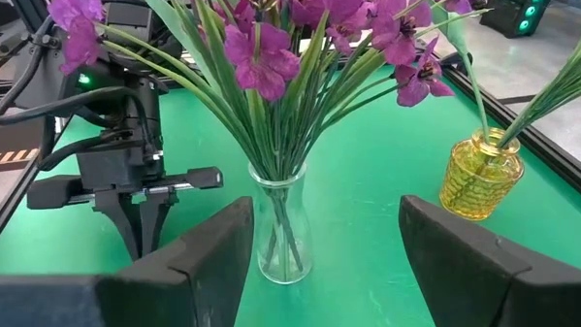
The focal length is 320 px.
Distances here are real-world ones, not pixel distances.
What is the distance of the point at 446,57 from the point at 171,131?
21.51 inches

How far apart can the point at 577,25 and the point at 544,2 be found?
0.584 meters

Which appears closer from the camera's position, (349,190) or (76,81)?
(76,81)

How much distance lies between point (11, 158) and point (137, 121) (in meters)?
2.085

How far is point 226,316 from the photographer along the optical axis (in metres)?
0.079

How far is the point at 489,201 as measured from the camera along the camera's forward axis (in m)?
0.343

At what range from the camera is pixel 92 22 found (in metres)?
0.147

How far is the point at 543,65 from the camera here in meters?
2.366

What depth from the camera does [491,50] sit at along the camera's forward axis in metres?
2.585

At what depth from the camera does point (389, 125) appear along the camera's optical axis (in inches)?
20.27

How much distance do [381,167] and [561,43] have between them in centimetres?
325.2

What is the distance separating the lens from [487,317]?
0.213 feet

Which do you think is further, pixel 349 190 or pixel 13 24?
pixel 13 24

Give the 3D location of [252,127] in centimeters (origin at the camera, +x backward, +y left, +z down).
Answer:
(-20.0, 2.4, -2.3)

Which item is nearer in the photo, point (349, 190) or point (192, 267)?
point (192, 267)

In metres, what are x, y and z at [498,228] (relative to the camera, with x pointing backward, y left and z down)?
(-0.362, -0.242, 0.076)

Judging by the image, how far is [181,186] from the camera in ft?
1.097

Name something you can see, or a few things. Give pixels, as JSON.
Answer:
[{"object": "clear glass vase", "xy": [277, 232]}, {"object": "small yellow glass vase", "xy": [479, 174]}]
